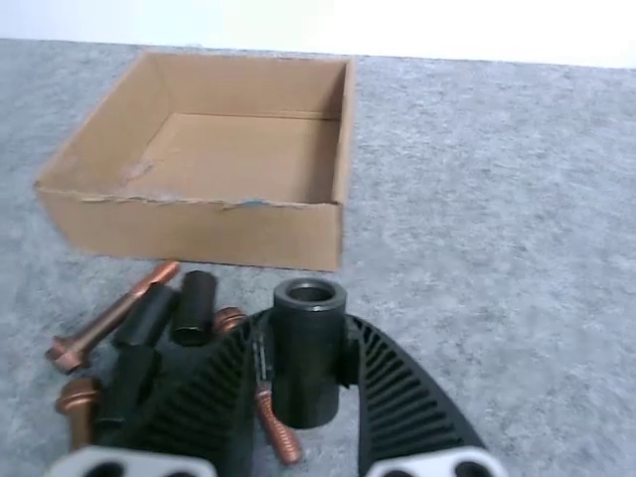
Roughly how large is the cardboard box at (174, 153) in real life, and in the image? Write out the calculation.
Physical span: about 15.1 cm
Edge pixels: (62, 146), (348, 166)
Apparent span = sqrt((348 - 62)^2 + (166 - 146)^2) = 287 px
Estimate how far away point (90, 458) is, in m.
0.069
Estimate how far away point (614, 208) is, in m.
0.279
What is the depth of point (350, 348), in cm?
11.8
